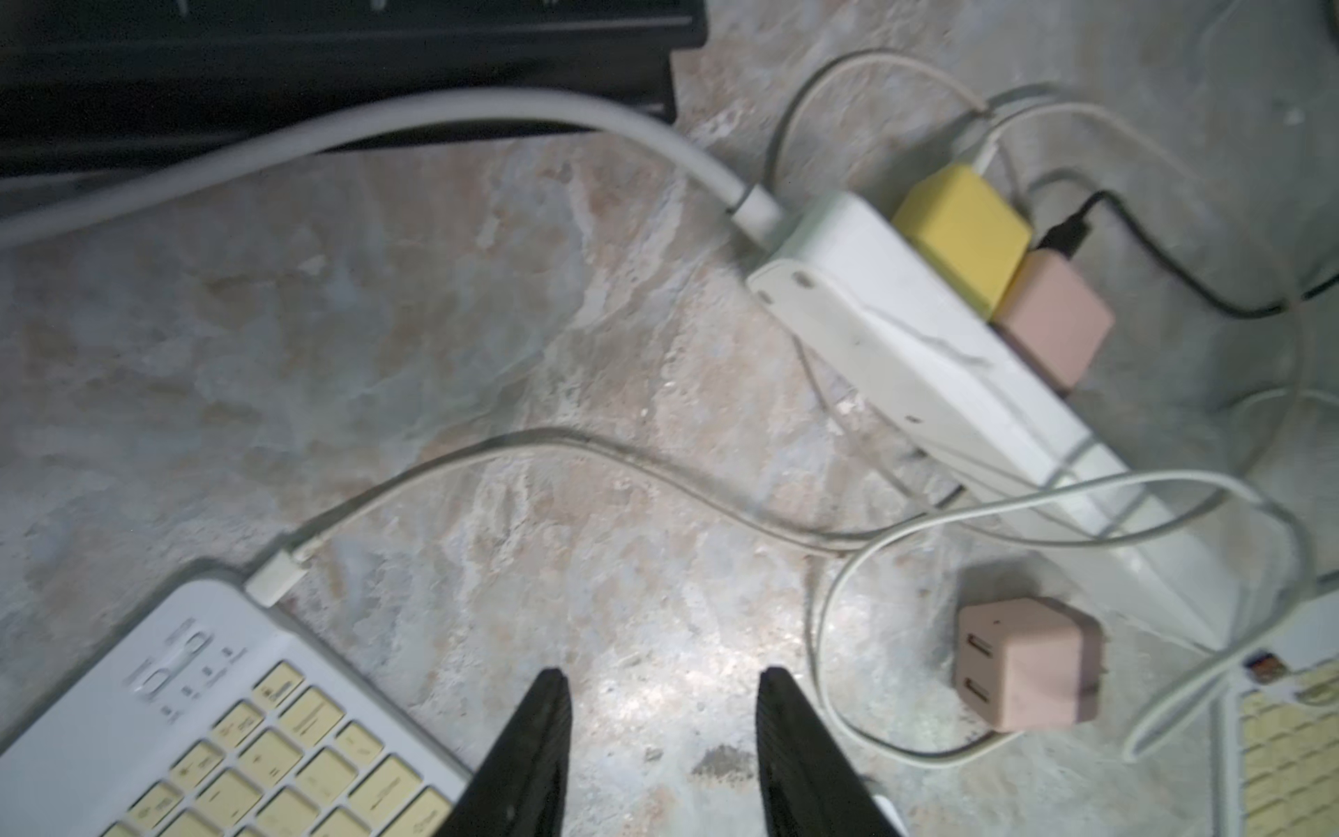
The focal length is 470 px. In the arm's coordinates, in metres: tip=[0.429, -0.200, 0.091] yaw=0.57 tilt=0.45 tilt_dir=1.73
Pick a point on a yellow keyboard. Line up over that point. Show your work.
Yellow keyboard: at (223, 728)
Spot straight below the gripper: (618, 555)
Error right in the image ≈ -0.133 m
Error up in the image ≈ -0.046 m
Image right, in the arm's axes = (cos(yaw), sin(yaw)) = (cos(0.57), sin(0.57)) = (0.842, 0.540)
Image up, in the arm's axes = (-sin(yaw), cos(yaw)) = (-0.540, 0.842)
Move = error right × image right + error up × image up = -0.133 × (0.842, 0.540) + (-0.046) × (-0.540, 0.842) = (-0.087, -0.111) m
Target = tip + move = (0.429, -0.200) + (-0.087, -0.111) = (0.342, -0.311) m
Length of the move = √((-0.087)² + (-0.111)²) = 0.141 m
Lined up to begin with (within 0.02 m)? 0.141 ≥ 0.02, so no
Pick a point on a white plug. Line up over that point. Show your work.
White plug: at (273, 577)
Spot straight below the gripper: (618, 555)
Error right in the image ≈ -0.114 m
Error up in the image ≈ 0.002 m
Image right, in the arm's axes = (cos(yaw), sin(yaw)) = (cos(0.57), sin(0.57)) = (0.842, 0.540)
Image up, in the arm's axes = (-sin(yaw), cos(yaw)) = (-0.540, 0.842)
Move = error right × image right + error up × image up = -0.114 × (0.842, 0.540) + 0.002 × (-0.540, 0.842) = (-0.097, -0.060) m
Target = tip + move = (0.429, -0.200) + (-0.097, -0.060) = (0.332, -0.260) m
Length of the move = √((-0.097)² + (-0.060)²) = 0.114 m
Lined up to begin with (within 0.02 m)? 0.114 ≥ 0.02, so no
